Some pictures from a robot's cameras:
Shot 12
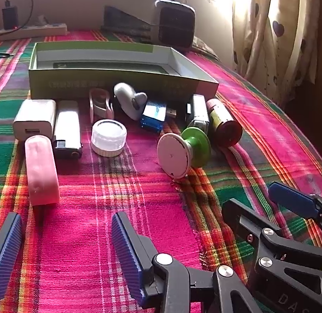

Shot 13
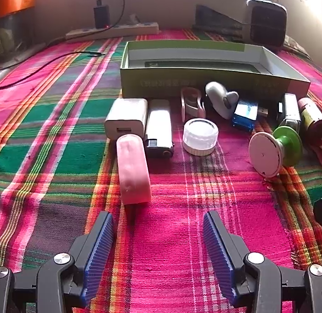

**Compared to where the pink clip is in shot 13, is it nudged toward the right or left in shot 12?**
Left.

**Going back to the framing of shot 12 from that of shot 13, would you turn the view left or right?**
Right.

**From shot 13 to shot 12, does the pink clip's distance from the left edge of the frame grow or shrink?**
Shrink.

